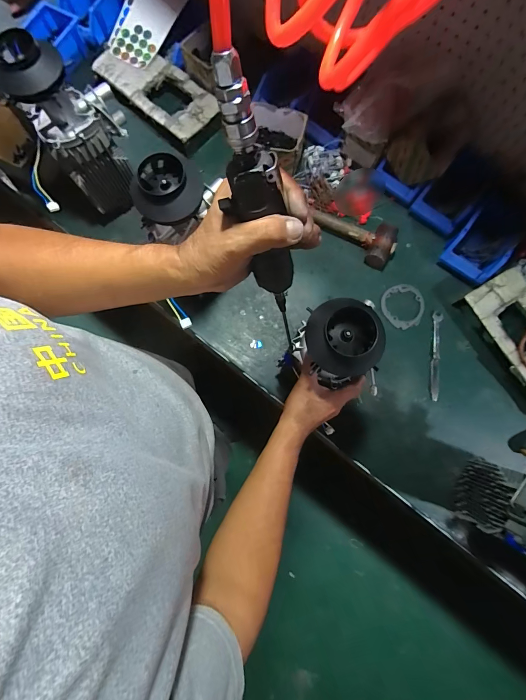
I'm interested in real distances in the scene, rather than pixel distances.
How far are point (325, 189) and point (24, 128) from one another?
2.538 feet

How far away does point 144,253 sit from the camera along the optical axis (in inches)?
12.11

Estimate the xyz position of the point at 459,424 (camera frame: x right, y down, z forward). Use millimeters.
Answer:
(445, 169, 722)

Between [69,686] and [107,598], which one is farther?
[107,598]

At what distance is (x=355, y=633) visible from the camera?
1331mm

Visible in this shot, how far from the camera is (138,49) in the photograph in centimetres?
80.9

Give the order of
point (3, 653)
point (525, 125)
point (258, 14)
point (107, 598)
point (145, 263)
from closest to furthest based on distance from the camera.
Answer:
point (3, 653) < point (107, 598) < point (145, 263) < point (525, 125) < point (258, 14)

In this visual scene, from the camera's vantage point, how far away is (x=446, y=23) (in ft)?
2.051

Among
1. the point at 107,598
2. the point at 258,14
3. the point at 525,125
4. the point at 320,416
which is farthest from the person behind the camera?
the point at 258,14

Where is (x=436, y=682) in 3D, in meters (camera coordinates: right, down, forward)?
(0.666, 1.276, 1.219)

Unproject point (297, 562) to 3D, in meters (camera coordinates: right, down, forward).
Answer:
(0.146, 0.890, 1.330)

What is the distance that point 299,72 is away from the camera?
83.7 centimetres

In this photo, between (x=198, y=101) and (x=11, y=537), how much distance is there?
95.3 centimetres

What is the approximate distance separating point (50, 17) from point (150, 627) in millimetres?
1348

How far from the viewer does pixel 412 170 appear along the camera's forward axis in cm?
71.3

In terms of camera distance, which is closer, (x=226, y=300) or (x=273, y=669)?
(x=226, y=300)

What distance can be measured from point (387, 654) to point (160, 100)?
83.00 inches

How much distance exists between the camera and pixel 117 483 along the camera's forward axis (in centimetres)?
20.1

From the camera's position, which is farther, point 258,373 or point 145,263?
point 258,373

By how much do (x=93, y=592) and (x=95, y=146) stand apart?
2.415 feet

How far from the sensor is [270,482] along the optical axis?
0.414m

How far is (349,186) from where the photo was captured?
0.805m

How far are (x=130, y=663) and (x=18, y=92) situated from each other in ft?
2.442
